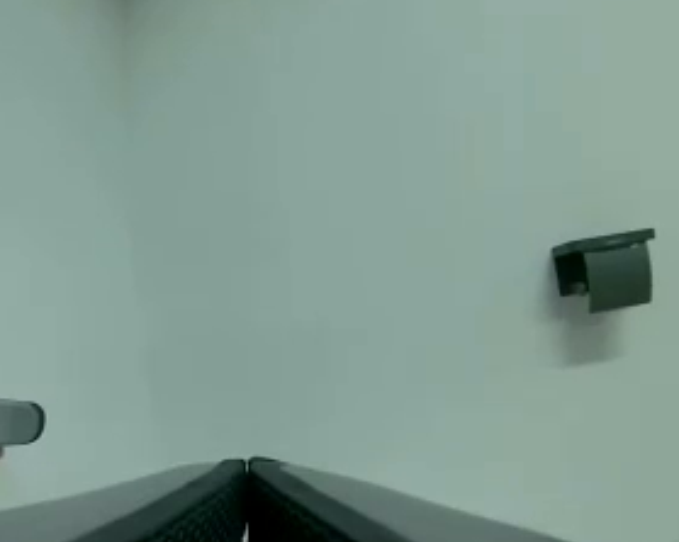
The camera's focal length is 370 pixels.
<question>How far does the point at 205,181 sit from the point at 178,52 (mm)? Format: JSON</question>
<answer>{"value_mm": 476}</answer>
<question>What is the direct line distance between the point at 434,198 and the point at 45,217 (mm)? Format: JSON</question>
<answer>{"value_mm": 898}</answer>
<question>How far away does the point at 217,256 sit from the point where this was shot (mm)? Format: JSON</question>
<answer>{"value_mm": 895}</answer>
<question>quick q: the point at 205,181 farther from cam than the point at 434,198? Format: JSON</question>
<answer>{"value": true}</answer>
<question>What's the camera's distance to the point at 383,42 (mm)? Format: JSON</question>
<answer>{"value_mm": 835}</answer>
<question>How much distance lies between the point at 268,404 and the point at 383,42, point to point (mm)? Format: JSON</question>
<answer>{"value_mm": 928}</answer>
